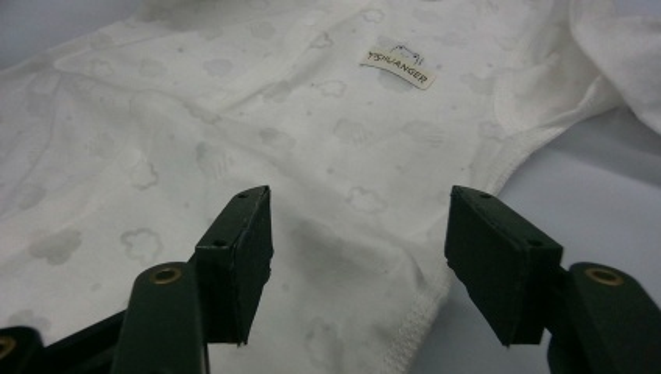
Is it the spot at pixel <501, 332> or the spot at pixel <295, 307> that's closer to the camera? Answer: the spot at pixel <501, 332>
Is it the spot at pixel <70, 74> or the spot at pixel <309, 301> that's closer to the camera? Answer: the spot at pixel <309, 301>
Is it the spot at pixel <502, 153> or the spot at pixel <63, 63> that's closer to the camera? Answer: the spot at pixel <502, 153>
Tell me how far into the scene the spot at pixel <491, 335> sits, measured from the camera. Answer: approx. 0.109m
